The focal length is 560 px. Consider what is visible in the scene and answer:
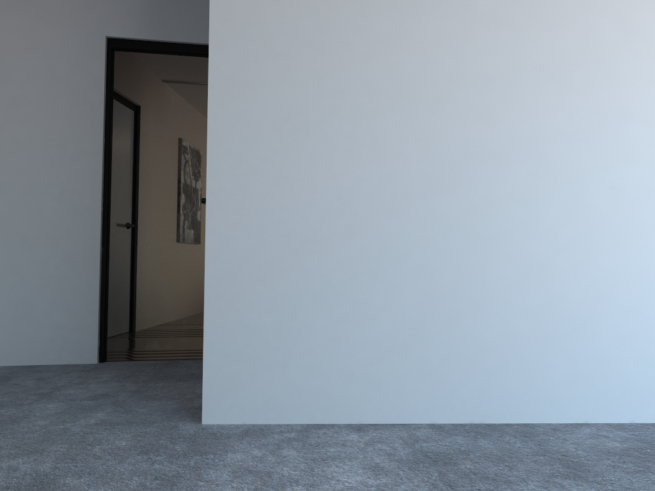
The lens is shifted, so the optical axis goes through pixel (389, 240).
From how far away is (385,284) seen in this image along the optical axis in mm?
2278

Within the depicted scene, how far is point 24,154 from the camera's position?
3505mm

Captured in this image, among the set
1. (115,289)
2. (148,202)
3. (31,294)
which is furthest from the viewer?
(148,202)

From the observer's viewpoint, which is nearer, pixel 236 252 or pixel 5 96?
pixel 236 252

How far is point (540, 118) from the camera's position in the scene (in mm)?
2326

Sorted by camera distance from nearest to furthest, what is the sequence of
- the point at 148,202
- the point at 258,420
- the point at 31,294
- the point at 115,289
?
the point at 258,420 < the point at 31,294 < the point at 115,289 < the point at 148,202

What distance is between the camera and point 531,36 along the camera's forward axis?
234 cm

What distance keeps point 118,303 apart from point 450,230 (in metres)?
3.75

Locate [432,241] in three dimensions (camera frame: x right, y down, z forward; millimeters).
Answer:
(174, 8, 2292)

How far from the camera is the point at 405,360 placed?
2269 millimetres

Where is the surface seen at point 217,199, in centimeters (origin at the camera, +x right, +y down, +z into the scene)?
(-70, -16, 227)

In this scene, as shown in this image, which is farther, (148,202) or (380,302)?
(148,202)

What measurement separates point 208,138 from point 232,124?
110mm

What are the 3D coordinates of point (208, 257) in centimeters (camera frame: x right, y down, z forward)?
(-73, 7, 226)

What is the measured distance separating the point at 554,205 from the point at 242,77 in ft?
4.53

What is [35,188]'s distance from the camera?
11.5ft

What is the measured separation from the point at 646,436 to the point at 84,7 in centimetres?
396

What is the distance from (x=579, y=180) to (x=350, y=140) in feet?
3.14

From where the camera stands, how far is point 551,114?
2.33 metres

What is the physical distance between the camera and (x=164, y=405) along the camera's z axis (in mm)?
2529

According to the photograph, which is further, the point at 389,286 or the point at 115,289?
the point at 115,289

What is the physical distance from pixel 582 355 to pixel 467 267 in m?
0.59

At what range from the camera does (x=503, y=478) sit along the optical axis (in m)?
1.69
